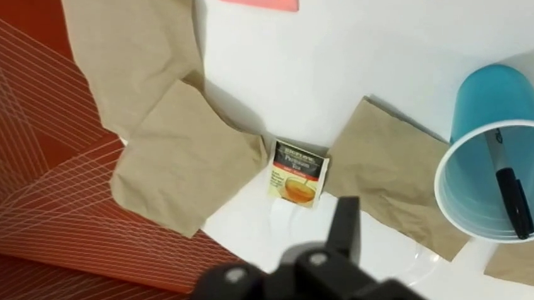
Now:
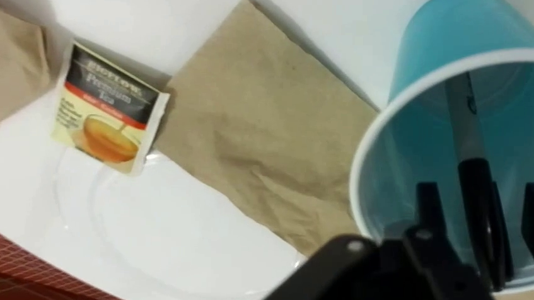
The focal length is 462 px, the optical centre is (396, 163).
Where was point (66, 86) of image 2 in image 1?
[274, 163]
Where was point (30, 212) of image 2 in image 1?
[256, 240]
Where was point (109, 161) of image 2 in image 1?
[299, 202]
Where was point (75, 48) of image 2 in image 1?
[277, 142]
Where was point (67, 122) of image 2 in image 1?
[276, 184]
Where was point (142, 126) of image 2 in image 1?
[316, 179]
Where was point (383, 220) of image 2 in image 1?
[460, 213]
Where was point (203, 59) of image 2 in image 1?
[345, 135]
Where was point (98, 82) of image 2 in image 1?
[291, 159]
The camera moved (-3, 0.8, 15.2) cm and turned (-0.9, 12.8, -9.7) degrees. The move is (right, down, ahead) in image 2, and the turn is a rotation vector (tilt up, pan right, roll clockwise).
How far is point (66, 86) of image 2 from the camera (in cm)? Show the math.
In image 1: (274, 163)
Lens distortion: small
Corrected for the turn = (274, 163) rotated by (0.9, -12.8, 9.7) degrees = (158, 124)
Disparity in x = 158 − 66 = 92 px
Pixels from centre = 158 − 396 = -238 px
Depth = (focal length × move right − pixels from centre × move ahead) / disparity = (462 × (-3) − (-238) × 15.2) / 92 = (-1386 − (-3617.6)) / 92 = 2231.6 / 92 = 24.3 cm
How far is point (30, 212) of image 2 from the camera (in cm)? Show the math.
In image 1: (256, 240)
Lens distortion: small
Corrected for the turn = (256, 240) rotated by (0.9, -12.8, 9.7) degrees = (122, 204)
Disparity in x = 122 − 30 = 92 px
Pixels from centre = 122 − 396 = -274 px
Depth = (focal length × move right − pixels from centre × move ahead) / disparity = (462 × (-3) − (-274) × 15.2) / 92 = (-1386 − (-4164.8)) / 92 = 2778.8 / 92 = 30.2 cm
